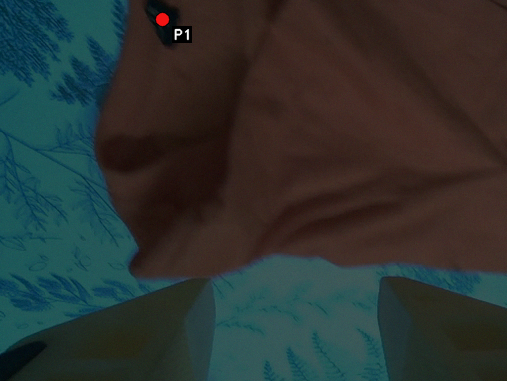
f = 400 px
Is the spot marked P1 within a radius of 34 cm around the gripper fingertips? Yes
